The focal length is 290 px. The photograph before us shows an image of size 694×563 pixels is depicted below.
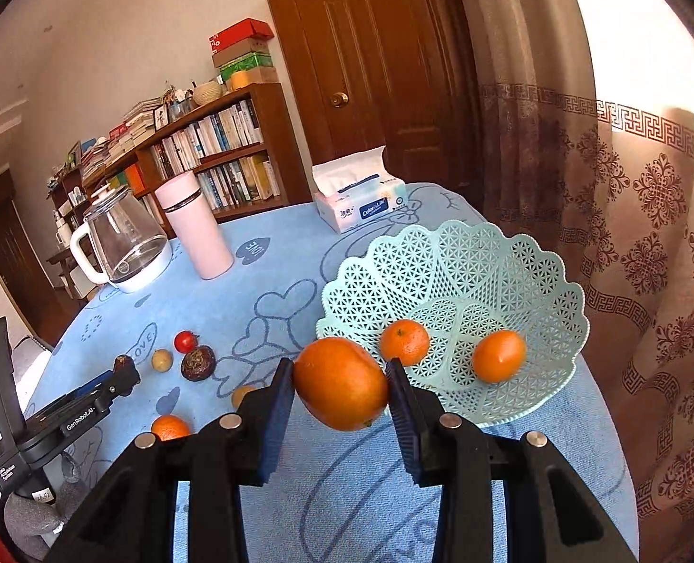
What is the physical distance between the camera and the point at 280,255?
1.359 ft

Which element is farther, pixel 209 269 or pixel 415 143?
pixel 415 143

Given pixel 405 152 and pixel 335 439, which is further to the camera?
pixel 405 152

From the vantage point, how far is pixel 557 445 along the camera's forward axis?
0.462 feet

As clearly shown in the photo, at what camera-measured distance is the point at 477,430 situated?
2.70 inches

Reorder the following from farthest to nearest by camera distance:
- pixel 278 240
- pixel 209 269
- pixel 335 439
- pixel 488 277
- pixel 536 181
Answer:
pixel 536 181
pixel 278 240
pixel 209 269
pixel 488 277
pixel 335 439

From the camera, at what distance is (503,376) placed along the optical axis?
0.182 m

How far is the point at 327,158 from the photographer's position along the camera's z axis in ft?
4.173

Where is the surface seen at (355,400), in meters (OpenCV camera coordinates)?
(0.003, 0.044, 0.102)

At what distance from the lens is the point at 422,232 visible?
29.2 centimetres

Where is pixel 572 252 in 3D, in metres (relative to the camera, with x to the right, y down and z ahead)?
(0.691, -0.095, 0.697)

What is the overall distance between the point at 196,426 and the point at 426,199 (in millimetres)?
446

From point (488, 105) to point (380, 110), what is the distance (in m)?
0.487

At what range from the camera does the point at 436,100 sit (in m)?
1.004

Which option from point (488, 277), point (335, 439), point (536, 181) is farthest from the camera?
point (536, 181)

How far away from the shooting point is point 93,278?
1.440 feet

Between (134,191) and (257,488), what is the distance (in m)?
1.940

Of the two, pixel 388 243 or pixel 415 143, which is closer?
pixel 388 243

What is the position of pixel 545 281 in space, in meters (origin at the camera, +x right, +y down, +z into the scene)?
(0.176, -0.001, 0.216)

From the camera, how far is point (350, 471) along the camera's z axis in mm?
170

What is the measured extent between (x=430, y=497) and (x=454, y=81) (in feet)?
4.270

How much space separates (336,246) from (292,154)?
1.002 m

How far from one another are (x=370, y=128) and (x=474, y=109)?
460 millimetres
